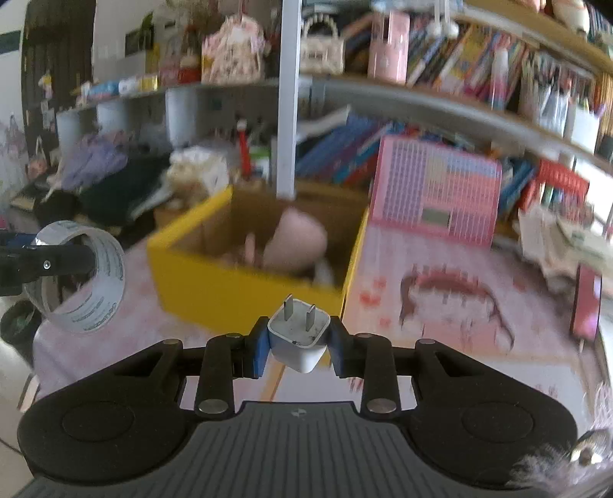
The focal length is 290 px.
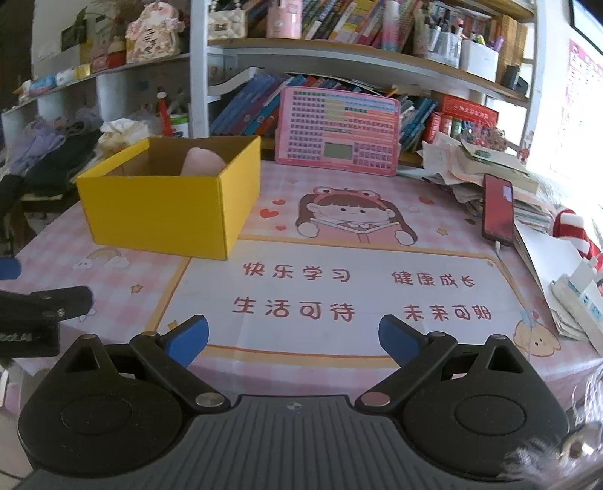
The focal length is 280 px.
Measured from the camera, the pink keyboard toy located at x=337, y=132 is 26.1 inches away.
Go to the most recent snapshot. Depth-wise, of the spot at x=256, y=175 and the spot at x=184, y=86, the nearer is the spot at x=256, y=175.
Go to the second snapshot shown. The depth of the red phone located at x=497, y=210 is 17.7 inches.
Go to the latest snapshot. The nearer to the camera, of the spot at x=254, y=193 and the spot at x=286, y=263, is the spot at x=286, y=263.
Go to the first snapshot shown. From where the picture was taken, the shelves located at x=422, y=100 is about 23.3 inches away.
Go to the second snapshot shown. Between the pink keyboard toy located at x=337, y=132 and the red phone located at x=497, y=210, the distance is 16.8 inches.
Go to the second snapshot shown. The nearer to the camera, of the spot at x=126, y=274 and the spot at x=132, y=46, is the spot at x=126, y=274.
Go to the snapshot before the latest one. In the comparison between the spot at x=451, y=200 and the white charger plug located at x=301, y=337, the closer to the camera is the white charger plug located at x=301, y=337.
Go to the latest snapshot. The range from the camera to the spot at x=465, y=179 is 19.6 inches.
